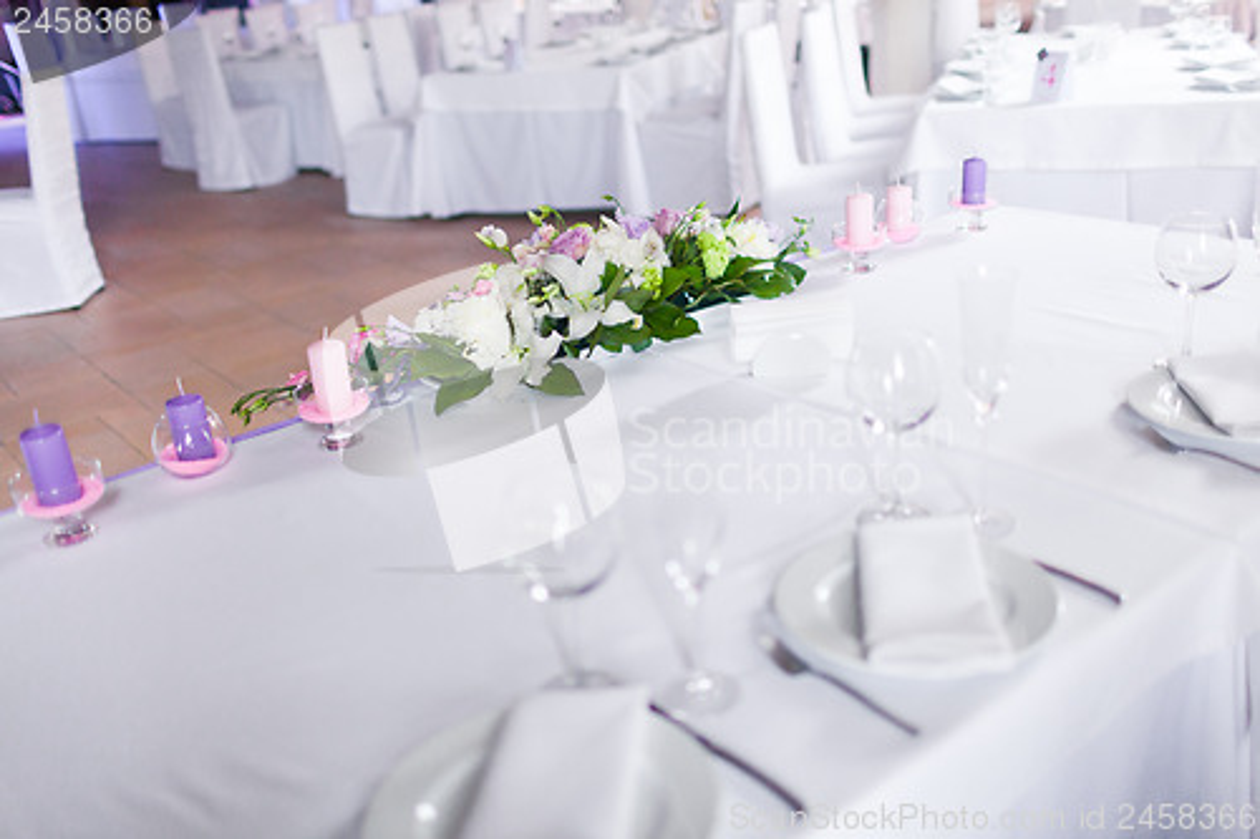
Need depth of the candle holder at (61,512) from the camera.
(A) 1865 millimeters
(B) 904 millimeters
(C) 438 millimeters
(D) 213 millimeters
(A) 1865 millimeters
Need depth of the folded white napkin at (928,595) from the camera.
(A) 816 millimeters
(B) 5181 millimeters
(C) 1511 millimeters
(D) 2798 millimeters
(C) 1511 millimeters
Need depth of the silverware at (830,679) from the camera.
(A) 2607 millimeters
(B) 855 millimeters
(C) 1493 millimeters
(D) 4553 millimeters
(C) 1493 millimeters
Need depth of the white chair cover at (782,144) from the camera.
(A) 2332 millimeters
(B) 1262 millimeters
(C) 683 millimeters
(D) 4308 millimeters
(D) 4308 millimeters
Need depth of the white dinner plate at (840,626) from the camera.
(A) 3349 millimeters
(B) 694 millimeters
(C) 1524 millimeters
(C) 1524 millimeters
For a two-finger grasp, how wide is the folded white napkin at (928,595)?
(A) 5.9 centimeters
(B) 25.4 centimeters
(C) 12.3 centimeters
(C) 12.3 centimeters
